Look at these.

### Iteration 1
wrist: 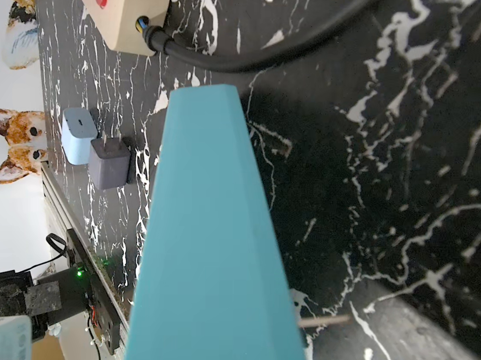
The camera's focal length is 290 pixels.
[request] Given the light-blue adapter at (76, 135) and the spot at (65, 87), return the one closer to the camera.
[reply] It looks like the light-blue adapter at (76, 135) is nearer.
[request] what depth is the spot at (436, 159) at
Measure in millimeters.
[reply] Depth: 88 mm.
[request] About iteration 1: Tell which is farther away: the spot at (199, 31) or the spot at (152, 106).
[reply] I think the spot at (152, 106).

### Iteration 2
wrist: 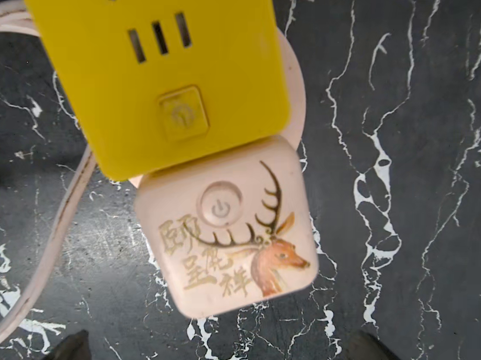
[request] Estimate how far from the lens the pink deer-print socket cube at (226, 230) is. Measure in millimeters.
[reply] The camera is 97 mm from the pink deer-print socket cube at (226, 230).
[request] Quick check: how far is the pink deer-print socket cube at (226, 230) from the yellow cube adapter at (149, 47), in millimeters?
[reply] Roughly 56 mm in a straight line.
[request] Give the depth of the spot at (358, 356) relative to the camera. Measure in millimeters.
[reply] Looks like 99 mm.
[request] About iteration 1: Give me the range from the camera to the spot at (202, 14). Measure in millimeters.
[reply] Estimated at 147 mm.
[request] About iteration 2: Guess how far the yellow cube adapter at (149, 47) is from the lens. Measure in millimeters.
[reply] 73 mm from the camera.
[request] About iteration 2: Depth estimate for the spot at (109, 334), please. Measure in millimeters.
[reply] The camera is 228 mm from the spot at (109, 334).
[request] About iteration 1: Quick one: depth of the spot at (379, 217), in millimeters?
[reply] It's about 102 mm away.
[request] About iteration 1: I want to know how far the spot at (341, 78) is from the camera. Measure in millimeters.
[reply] Roughly 104 mm from the viewpoint.
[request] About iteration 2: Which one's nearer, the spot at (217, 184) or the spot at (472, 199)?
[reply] That's the spot at (217, 184).
